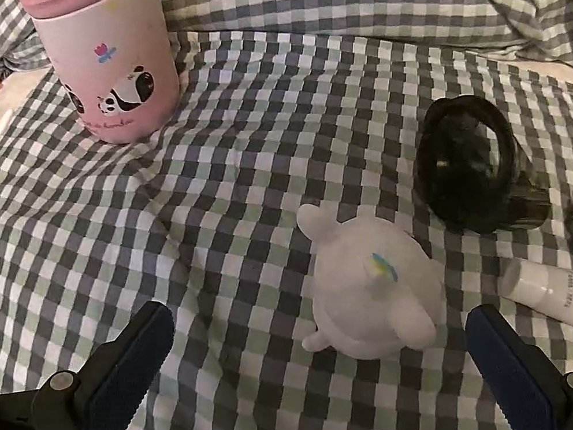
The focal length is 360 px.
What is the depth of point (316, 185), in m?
0.179
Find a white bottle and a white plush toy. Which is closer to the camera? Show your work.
White bottle: at (570, 297), depth ≈ 13.1 cm
White plush toy: at (375, 284), depth ≈ 9.2 cm
Comparison: 9.2 < 13.1
Closer to the camera: white plush toy
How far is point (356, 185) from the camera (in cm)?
17.8
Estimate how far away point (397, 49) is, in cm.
24.0
